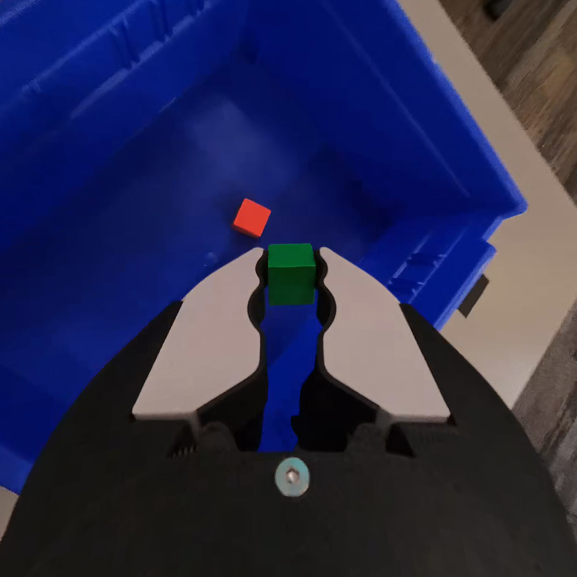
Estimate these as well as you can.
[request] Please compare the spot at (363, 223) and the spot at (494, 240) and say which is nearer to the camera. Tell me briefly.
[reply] Pretty sure it's the spot at (363, 223).
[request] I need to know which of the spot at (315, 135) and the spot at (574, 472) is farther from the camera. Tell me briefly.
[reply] It would be the spot at (574, 472).
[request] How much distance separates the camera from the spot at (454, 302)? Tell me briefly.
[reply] Its depth is about 0.158 meters.
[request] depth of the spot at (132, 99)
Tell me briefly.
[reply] It's 0.164 meters away.
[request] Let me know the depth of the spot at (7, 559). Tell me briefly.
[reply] 0.047 meters.
